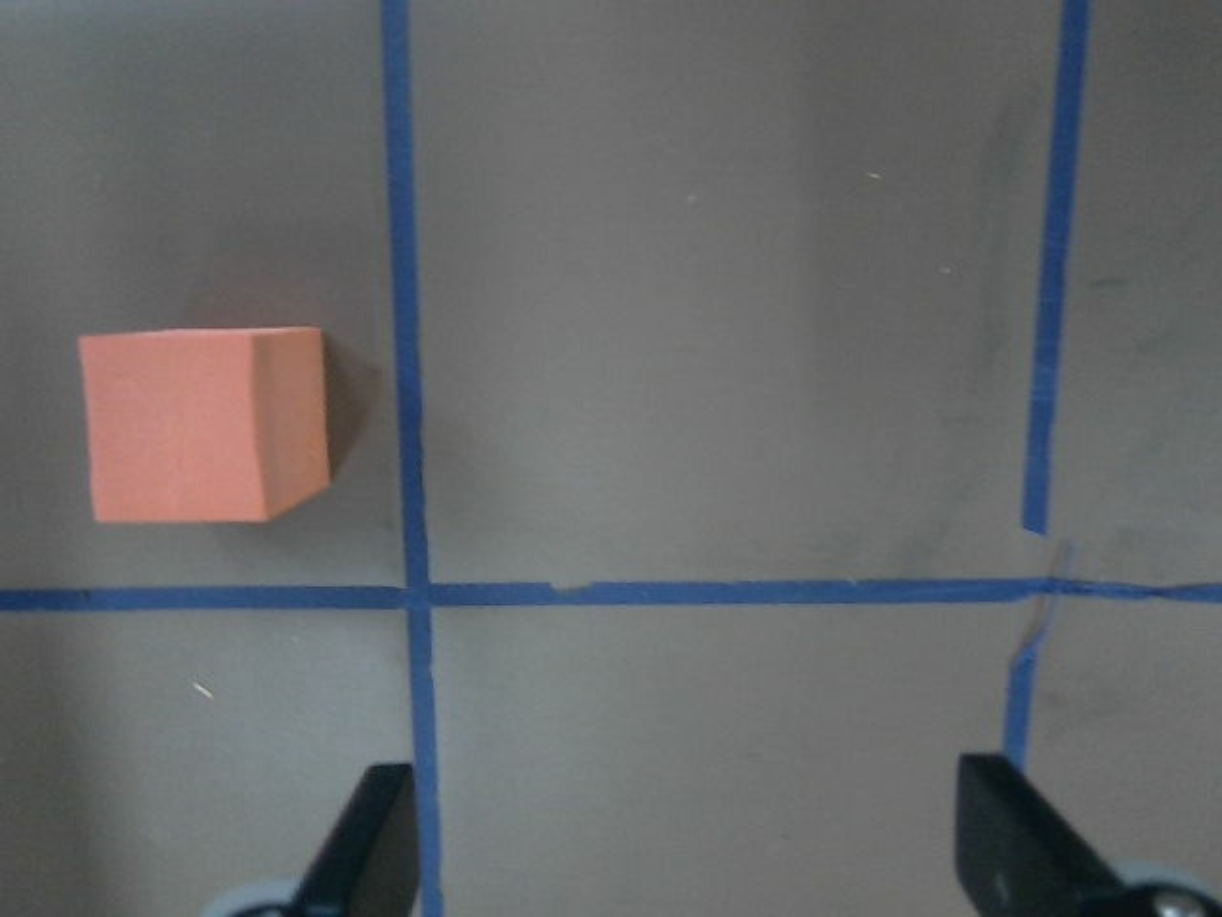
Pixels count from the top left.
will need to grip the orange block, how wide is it 3.2 inches.
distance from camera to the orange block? 11.5 inches.
